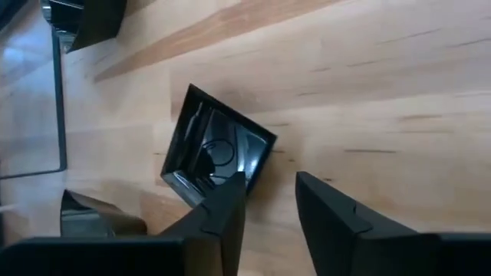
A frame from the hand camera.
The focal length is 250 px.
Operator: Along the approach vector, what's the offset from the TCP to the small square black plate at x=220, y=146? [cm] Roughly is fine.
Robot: That'd be 2 cm.
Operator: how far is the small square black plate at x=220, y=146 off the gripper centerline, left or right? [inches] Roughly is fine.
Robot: 1 in left, roughly.
